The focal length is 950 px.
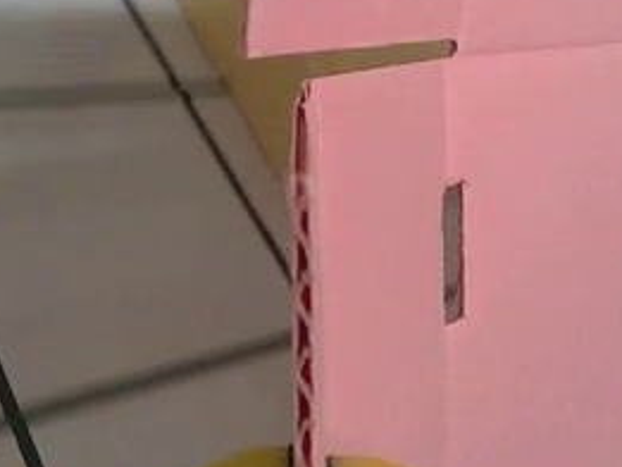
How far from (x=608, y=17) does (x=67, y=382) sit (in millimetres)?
156

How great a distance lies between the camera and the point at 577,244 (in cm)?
15.5

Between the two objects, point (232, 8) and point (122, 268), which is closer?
point (122, 268)

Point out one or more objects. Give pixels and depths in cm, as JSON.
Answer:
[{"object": "upright pink panel", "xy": [618, 201], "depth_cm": 16.3}]

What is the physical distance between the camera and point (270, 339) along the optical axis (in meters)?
0.278

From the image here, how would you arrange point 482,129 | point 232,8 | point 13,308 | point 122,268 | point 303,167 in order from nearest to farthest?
point 303,167 → point 482,129 → point 13,308 → point 122,268 → point 232,8

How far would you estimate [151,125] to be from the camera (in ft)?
1.013

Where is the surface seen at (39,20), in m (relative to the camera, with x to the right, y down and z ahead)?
(-0.092, -0.072, 0.313)

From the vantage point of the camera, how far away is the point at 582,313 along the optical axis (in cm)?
15.8

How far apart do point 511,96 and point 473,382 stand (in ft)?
0.137

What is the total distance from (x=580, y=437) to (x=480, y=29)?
7.5 centimetres

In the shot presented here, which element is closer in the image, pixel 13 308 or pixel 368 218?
pixel 368 218

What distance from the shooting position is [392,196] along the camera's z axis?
0.378 feet

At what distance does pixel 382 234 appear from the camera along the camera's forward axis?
0.114 meters

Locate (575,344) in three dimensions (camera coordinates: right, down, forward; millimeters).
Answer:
(44, 18, 158)

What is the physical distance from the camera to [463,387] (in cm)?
13.7

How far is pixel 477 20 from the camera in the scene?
12.7cm

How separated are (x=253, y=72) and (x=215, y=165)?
39 mm
